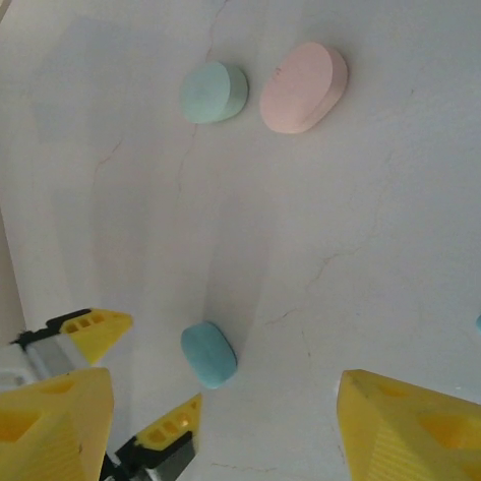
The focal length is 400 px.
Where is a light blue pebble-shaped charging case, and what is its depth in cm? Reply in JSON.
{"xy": [216, 88], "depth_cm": 29.2}
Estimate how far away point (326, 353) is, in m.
0.290
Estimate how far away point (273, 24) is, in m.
0.278
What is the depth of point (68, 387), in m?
0.079
